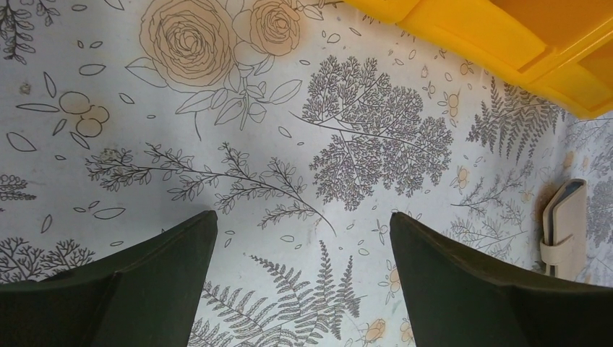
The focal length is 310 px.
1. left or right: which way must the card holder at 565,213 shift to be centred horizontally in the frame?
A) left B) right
A
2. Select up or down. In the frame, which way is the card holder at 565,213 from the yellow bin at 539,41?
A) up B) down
B
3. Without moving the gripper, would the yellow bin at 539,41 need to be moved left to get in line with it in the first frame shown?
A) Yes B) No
A
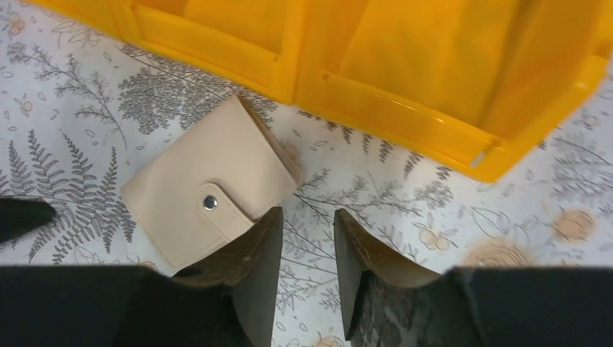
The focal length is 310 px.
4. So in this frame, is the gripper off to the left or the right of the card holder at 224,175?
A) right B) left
A
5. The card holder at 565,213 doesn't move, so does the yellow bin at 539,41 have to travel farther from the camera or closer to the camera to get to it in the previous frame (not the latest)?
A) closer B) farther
B
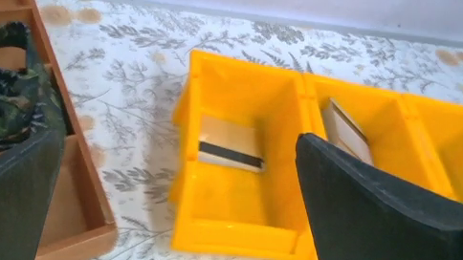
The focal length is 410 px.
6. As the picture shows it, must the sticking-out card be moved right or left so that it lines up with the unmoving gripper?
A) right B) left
B
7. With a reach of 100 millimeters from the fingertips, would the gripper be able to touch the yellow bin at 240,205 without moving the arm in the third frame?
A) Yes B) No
B
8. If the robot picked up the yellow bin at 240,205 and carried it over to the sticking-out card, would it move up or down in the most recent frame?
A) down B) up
B
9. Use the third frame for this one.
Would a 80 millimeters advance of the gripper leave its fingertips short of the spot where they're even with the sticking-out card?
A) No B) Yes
B
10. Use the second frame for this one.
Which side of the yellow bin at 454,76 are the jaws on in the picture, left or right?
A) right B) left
B
